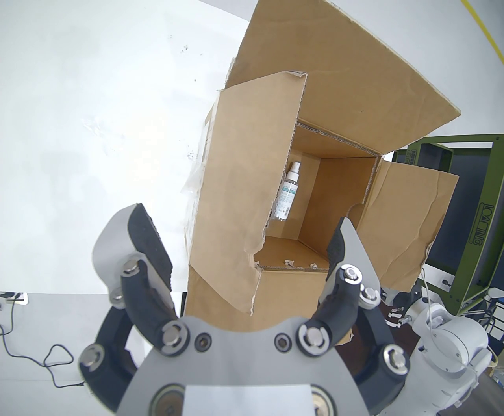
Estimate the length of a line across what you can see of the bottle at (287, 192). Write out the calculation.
True size ≈ 14.2 cm
Endpoints: (278, 219), (298, 161)
Apparent size = √((298 - 278)² + (219 - 161)²) = 61 px
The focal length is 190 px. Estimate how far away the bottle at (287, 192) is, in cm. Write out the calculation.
Distance = focal length × true size / apparent size = 190 × 14.2 / 61 = 44.2 cm
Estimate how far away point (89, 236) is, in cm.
35.1
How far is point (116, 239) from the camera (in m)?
0.09
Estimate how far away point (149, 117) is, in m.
0.34
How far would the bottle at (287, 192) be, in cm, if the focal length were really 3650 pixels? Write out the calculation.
Distance = focal length × true size / apparent size = 3650 × 14.2 / 61 = 849.7 cm
